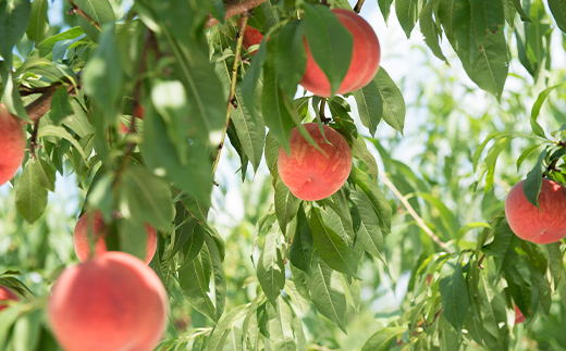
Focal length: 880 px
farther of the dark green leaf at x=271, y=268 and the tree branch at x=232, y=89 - the dark green leaf
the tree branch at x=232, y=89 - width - 0.4 cm
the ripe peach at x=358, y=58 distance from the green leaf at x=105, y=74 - 26.6 cm
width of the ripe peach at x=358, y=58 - 7.7 cm
